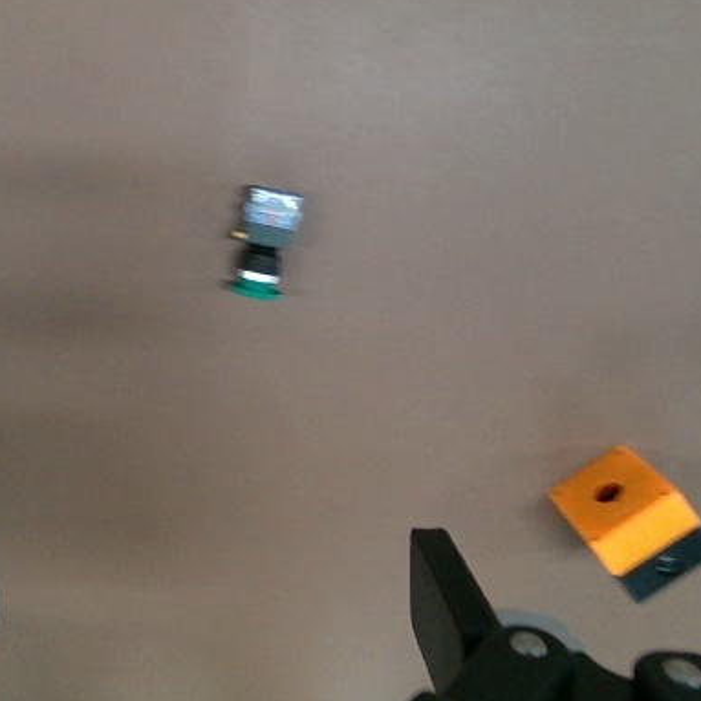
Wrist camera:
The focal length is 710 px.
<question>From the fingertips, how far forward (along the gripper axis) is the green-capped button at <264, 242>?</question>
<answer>Still 339 millimeters.</answer>
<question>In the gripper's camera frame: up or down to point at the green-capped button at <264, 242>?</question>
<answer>Up in the wrist-cam view.</answer>
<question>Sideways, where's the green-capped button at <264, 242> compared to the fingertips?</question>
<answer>24 millimeters right or so.</answer>
